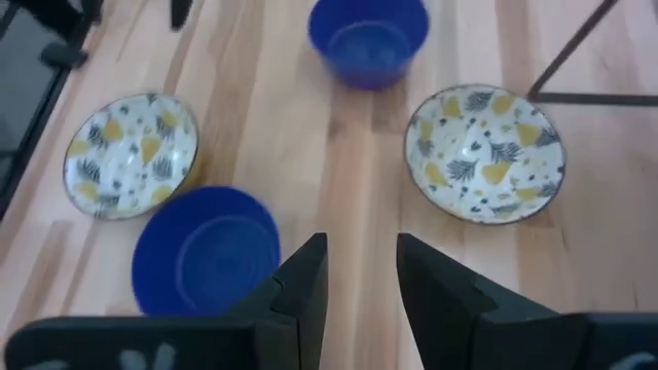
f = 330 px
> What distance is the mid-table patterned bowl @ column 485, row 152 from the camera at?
Approx. 11.8 inches
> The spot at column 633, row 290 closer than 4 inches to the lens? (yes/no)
No
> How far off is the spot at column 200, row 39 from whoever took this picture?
Approx. 15.6 inches
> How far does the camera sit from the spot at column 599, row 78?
Approx. 13.1 inches
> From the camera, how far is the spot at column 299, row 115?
Approx. 13.7 inches
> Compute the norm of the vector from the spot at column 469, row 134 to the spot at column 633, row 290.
Approx. 7.0 inches
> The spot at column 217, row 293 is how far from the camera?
Approx. 11.3 inches
